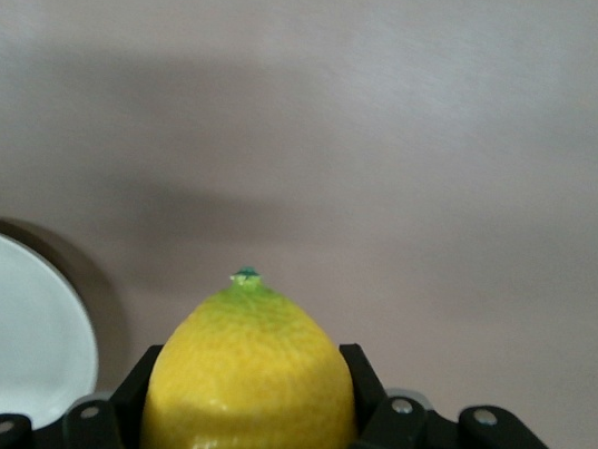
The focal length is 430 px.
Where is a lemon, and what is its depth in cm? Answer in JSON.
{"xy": [251, 388], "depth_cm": 9.8}
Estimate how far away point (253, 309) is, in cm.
11.7
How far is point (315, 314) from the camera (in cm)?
32.6
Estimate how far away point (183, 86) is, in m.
0.286
